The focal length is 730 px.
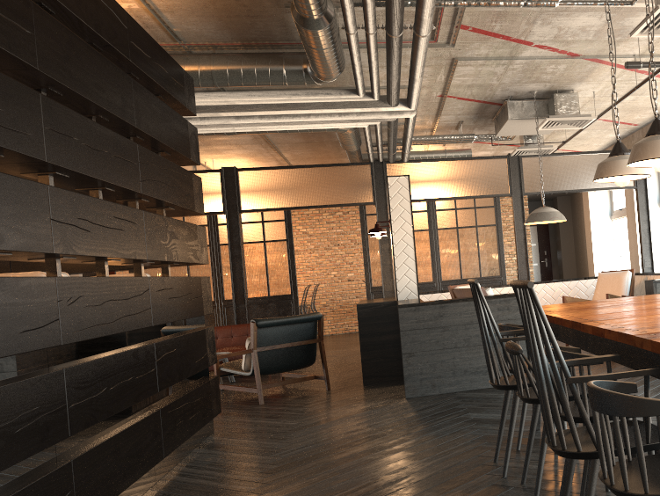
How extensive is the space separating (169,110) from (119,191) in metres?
1.10

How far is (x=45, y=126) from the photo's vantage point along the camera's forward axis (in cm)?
364

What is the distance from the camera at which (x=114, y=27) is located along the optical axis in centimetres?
465

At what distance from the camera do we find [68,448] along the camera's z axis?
3684 millimetres

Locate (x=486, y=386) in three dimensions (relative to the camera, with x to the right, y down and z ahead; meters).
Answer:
(1.35, 1.24, 6.46)

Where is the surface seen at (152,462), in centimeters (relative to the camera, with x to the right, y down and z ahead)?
(-92, 119, 456)

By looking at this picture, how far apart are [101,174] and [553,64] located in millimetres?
4679

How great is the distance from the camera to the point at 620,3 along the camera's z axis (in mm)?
4933

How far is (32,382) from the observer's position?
3302 millimetres

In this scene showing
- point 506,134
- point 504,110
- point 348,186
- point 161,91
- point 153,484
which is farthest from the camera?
point 348,186

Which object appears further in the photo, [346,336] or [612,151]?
[346,336]

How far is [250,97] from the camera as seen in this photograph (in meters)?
6.95

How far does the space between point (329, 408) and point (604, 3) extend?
3992 mm

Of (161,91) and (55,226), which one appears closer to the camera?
(55,226)

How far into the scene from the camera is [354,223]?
15593 millimetres

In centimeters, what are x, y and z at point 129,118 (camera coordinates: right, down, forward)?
(-107, -73, 475)

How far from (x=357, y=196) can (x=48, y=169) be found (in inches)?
283

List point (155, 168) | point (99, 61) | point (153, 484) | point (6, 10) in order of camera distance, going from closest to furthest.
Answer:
point (6, 10) → point (99, 61) → point (153, 484) → point (155, 168)

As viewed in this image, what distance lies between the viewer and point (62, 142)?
3.81 m

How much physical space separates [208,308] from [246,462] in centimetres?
154

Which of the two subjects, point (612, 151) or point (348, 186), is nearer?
point (612, 151)

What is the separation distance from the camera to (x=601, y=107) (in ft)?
30.4

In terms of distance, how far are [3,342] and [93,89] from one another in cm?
159
